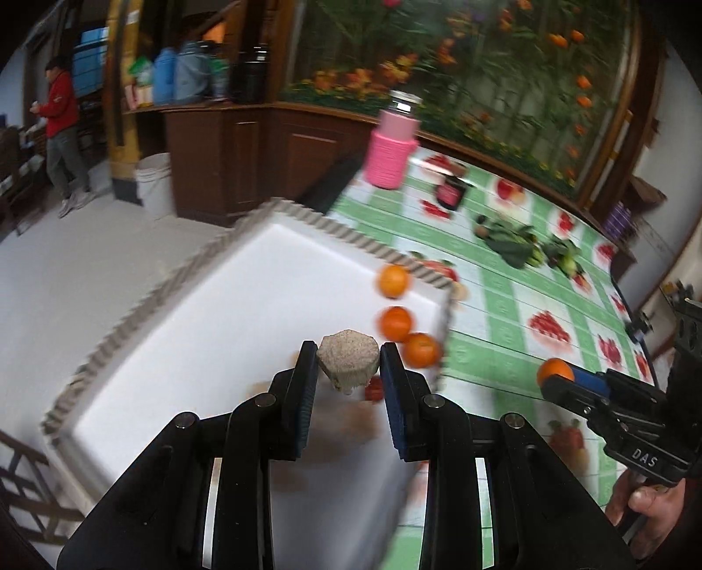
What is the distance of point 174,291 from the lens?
192mm

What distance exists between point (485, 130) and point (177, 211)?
6.138ft

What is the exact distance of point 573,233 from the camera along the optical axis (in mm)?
542

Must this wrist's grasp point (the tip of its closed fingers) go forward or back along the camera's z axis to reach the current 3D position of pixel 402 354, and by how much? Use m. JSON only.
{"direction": "forward", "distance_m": 0.093}

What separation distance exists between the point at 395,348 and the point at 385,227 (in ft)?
0.994

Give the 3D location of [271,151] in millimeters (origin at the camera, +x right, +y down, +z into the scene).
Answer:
(-412, -731, 1288)

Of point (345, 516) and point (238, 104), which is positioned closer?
point (345, 516)

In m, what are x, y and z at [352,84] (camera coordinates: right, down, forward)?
(0.022, -0.958, 1.021)

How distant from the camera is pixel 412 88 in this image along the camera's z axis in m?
1.008

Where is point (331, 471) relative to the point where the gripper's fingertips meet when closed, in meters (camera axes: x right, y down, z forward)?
(-0.011, 0.092, 0.023)

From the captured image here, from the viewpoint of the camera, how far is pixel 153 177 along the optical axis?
1.264 m

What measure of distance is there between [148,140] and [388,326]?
6.613 feet

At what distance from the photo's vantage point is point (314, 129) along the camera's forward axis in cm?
116.9

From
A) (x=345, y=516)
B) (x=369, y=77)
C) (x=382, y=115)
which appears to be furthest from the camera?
(x=369, y=77)

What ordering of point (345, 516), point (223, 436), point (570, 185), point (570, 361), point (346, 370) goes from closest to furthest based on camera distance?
point (223, 436)
point (346, 370)
point (345, 516)
point (570, 361)
point (570, 185)

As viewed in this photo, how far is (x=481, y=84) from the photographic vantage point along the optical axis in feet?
3.025

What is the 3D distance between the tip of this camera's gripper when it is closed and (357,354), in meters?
0.019

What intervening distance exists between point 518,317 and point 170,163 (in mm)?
1743

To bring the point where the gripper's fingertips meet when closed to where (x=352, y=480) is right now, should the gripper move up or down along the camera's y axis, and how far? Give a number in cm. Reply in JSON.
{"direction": "down", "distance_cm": 9.9}

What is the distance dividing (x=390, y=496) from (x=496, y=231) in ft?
1.452

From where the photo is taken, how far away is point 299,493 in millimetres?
137

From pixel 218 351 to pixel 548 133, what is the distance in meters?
1.675

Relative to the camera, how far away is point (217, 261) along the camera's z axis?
0.237 meters

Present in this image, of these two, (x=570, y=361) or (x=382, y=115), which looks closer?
(x=570, y=361)

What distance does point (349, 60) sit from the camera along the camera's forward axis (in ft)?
3.142

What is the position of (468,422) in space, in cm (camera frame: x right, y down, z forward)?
(3.6, 4.0, 6.7)

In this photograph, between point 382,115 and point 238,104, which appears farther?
point 238,104
